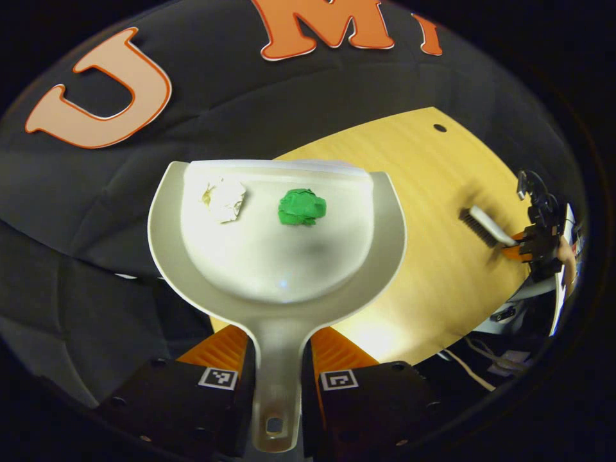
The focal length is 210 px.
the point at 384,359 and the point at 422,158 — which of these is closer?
the point at 384,359

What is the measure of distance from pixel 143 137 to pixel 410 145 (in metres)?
0.731

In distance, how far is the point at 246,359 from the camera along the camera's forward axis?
0.082 m

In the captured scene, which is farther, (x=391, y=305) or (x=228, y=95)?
(x=391, y=305)

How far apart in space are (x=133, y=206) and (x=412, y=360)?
80.2cm

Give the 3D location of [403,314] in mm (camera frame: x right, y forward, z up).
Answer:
(230, 404, -214)

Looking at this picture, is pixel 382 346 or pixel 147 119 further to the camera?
pixel 382 346

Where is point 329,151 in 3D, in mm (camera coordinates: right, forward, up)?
(74, 597, 282)

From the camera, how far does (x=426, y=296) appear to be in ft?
1.345

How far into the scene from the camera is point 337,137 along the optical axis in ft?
2.012

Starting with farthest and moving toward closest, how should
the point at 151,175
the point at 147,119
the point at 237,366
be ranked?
the point at 151,175
the point at 147,119
the point at 237,366

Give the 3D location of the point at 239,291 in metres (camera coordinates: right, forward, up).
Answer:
(-0.052, 0.146, -0.054)

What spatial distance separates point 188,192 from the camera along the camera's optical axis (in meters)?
0.159

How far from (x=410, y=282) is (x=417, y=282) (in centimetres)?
1.9

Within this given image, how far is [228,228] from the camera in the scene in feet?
0.533

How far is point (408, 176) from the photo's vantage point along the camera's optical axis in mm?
532

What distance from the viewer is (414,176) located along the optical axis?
0.529m

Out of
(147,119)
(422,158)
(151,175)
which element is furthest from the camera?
(422,158)

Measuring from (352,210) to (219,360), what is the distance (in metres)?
0.168

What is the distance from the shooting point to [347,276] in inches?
6.48

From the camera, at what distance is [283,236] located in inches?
6.74

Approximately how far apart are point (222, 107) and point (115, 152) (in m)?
0.230
